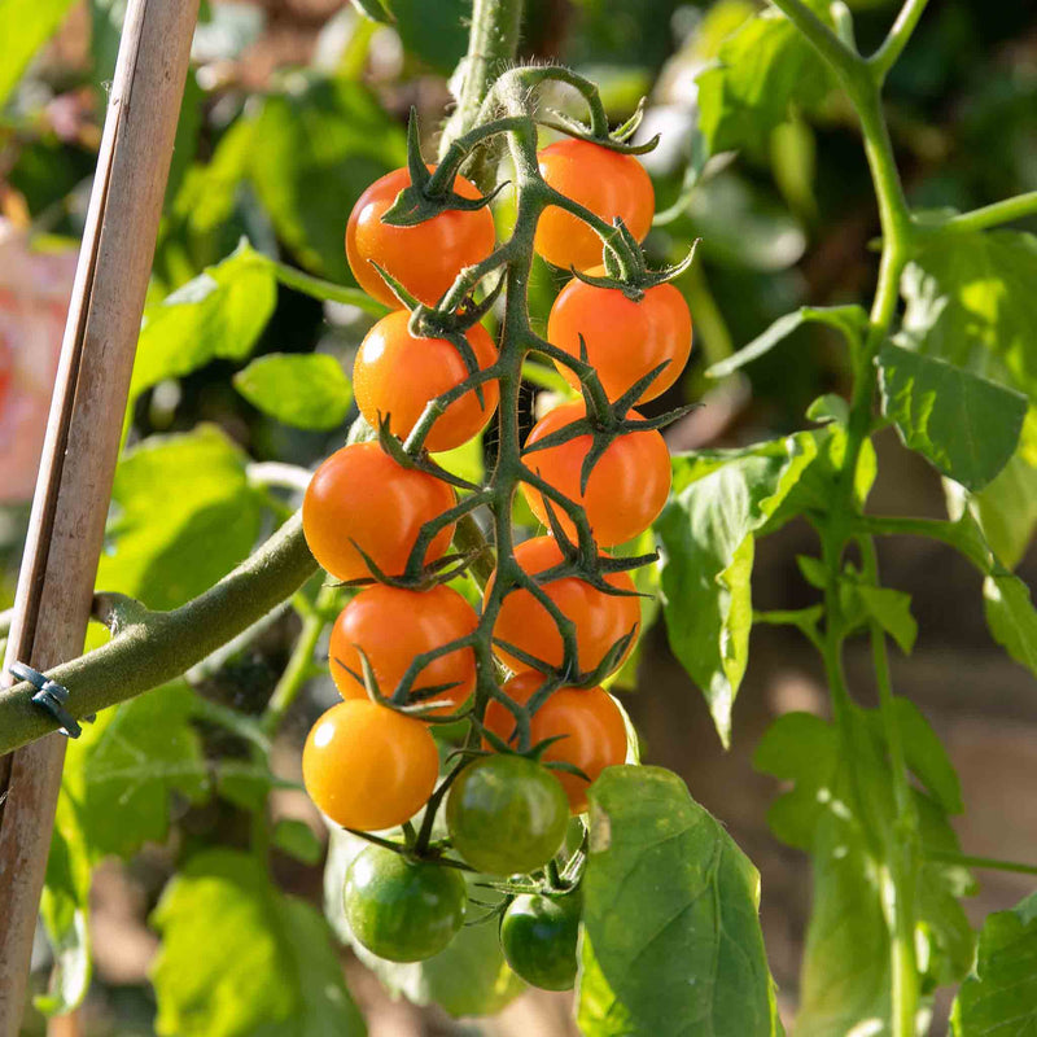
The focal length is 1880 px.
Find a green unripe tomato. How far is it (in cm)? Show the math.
Pixel: (403, 905)
Edge pixels: (346, 883), (460, 926)
Span in the image = sqrt((460 - 346)**2 + (926 - 883)**2) = 122 px
Real span ~ 2.3 cm
Depth = focal length * real span / span in the image = 1880 * 2.3 / 122 = 35.4 cm
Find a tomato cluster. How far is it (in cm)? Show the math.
Pixel: (432, 620)
Edge pixels: (425, 957), (548, 147)
Span in the image = sqrt((548 - 425)**2 + (957 - 147)**2) = 819 px
Real span ~ 14.9 cm
Depth = focal length * real span / span in the image = 1880 * 14.9 / 819 = 34.2 cm
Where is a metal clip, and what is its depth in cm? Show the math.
Pixel: (48, 698)
Edge pixels: (18, 663), (81, 734)
Span in the image = sqrt((81 - 18)**2 + (734 - 663)**2) = 95 px
Real span ~ 1.9 cm
Depth = focal length * real span / span in the image = 1880 * 1.9 / 95 = 37.6 cm
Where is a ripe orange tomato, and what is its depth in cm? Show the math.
Pixel: (608, 481)
Edge pixels: (526, 443), (663, 504)
Span in the image = sqrt((663 - 526)**2 + (504 - 443)**2) = 150 px
Real span ~ 2.8 cm
Depth = focal length * real span / span in the image = 1880 * 2.8 / 150 = 35.1 cm
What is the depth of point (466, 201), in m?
0.35
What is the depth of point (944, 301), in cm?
54.6
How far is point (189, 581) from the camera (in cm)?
55.4
